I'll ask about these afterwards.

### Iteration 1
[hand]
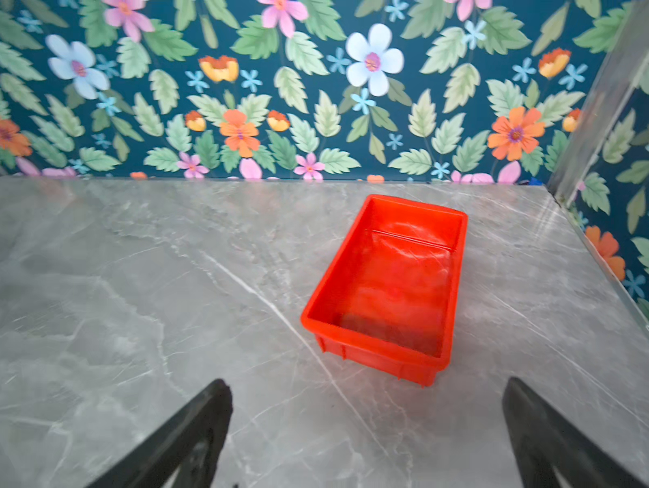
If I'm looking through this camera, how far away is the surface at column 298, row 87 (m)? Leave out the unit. 0.458

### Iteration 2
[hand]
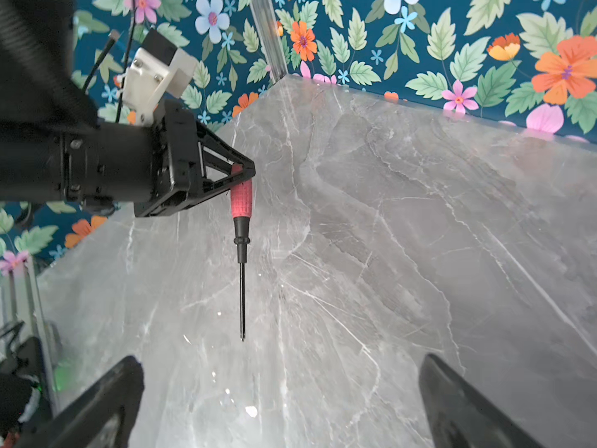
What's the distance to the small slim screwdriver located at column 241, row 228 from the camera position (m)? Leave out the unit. 0.271
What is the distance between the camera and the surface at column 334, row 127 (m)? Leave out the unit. 0.557

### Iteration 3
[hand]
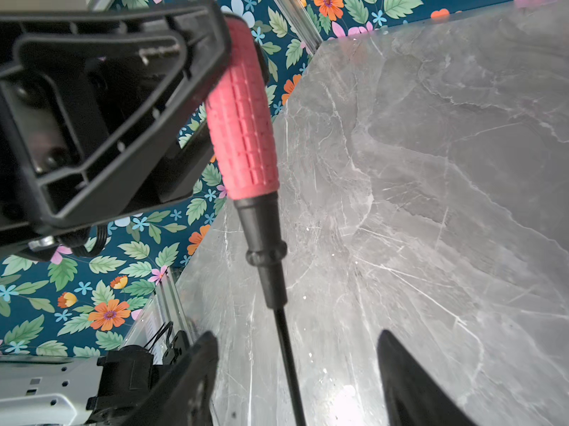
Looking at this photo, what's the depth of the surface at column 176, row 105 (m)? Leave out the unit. 0.075
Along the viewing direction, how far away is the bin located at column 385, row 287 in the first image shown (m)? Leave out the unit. 0.328
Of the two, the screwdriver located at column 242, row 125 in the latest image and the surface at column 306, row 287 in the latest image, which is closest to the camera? screwdriver located at column 242, row 125 in the latest image
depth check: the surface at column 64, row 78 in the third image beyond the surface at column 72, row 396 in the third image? Nope
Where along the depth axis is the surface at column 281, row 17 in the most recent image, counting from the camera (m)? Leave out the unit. 0.625
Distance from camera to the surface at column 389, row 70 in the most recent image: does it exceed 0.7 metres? Nope
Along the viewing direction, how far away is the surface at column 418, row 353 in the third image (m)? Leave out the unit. 0.244
